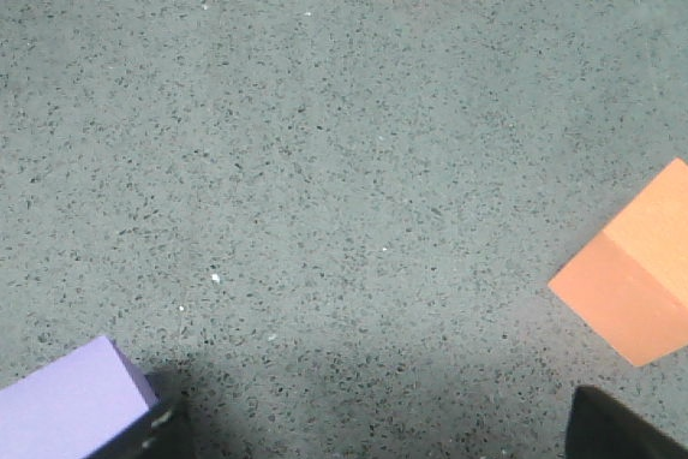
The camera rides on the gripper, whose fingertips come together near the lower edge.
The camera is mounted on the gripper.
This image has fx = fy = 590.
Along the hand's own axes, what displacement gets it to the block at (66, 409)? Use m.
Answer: Move the gripper 0.105 m to the left, 0.038 m down and 0.068 m forward.
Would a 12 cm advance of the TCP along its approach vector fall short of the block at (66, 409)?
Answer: no
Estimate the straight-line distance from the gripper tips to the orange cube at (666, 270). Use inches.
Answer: I'd put it at 7.0 in.
